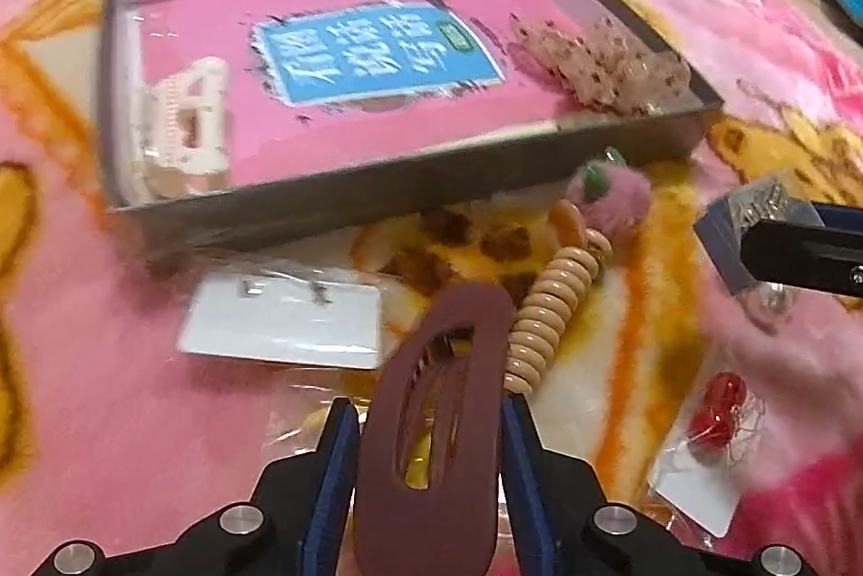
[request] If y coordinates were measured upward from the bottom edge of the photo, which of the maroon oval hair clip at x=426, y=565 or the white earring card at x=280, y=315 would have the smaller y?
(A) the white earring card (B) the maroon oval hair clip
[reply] (B)
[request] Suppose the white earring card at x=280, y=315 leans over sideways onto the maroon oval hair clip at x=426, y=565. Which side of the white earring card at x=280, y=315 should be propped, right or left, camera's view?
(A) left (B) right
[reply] (B)
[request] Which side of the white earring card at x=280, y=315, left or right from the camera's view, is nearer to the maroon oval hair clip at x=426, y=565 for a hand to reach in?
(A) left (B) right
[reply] (B)
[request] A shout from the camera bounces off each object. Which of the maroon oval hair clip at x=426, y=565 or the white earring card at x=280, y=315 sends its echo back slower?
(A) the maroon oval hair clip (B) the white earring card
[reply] (B)
